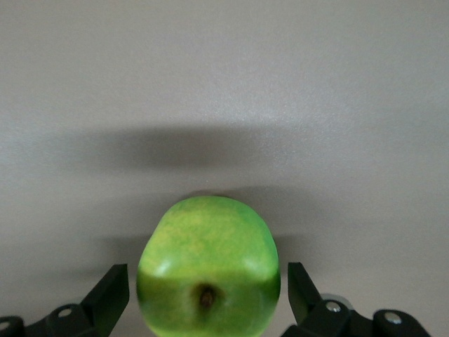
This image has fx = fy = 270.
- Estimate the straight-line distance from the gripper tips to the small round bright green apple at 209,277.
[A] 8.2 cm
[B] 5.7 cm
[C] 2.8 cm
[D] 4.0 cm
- [D]
